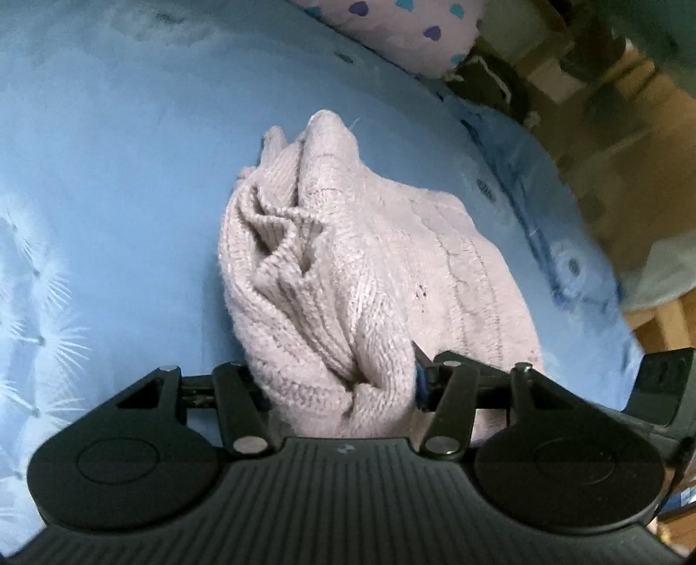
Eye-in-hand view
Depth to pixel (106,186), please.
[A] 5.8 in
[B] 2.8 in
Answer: [A] 5.8 in
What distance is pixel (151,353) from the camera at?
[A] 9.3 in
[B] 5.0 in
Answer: [B] 5.0 in
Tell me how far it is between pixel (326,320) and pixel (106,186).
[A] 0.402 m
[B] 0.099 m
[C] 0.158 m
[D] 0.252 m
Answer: [C] 0.158 m
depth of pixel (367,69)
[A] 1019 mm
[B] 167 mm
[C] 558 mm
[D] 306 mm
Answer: [C] 558 mm
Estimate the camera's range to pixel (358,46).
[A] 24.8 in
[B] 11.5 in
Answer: [A] 24.8 in
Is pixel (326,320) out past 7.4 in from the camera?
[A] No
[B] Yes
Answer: [A] No
